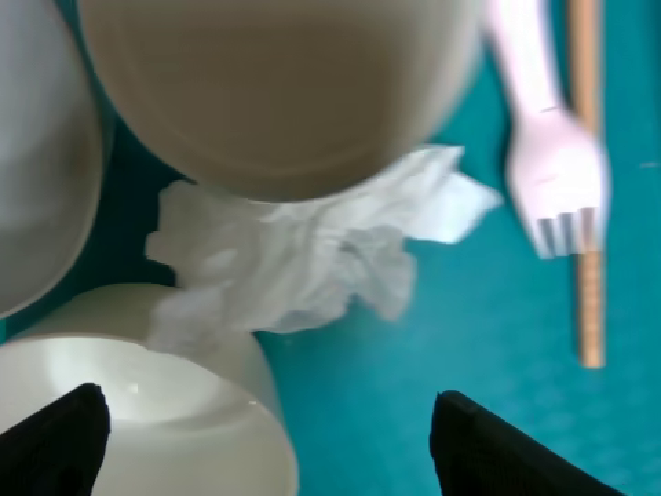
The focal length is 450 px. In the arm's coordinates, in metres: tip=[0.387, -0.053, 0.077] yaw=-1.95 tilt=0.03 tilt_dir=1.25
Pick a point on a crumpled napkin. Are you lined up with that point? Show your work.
Crumpled napkin: at (298, 262)
Going straight down, the gripper lands at: (273, 298)
Error right in the image ≈ 0.007 m
Error up in the image ≈ 0.009 m
Image right, in the arm's axes = (cos(yaw), sin(yaw)) = (cos(-1.95), sin(-1.95)) = (-0.370, -0.929)
Image up, in the arm's axes = (-sin(yaw), cos(yaw)) = (0.929, -0.370)
Move = error right × image right + error up × image up = 0.007 × (-0.370, -0.929) + 0.009 × (0.929, -0.370) = (0.006, -0.010) m
Target = tip + move = (0.387, -0.053) + (0.006, -0.010) = (0.393, -0.063) m
Length of the move = √(0.006² + (-0.010)²) = 0.012 m
Lined up (within 0.02 m)? 0.012 < 0.02, so yes
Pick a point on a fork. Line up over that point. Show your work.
Fork: at (552, 152)
Going straight down, the gripper lands at: (273, 298)
Error right in the image ≈ 0.085 m
Error up in the image ≈ 0.039 m
Image right, in the arm's axes = (cos(yaw), sin(yaw)) = (cos(-1.95), sin(-1.95)) = (-0.370, -0.929)
Image up, in the arm's axes = (-sin(yaw), cos(yaw)) = (0.929, -0.370)
Move = error right × image right + error up × image up = 0.085 × (-0.370, -0.929) + 0.039 × (0.929, -0.370) = (0.005, -0.093) m
Target = tip + move = (0.387, -0.053) + (0.005, -0.093) = (0.392, -0.146) m
Length of the move = √(0.005² + (-0.093)²) = 0.093 m
Lined up to begin with (within 0.02 m)? 0.093 ≥ 0.02, so no
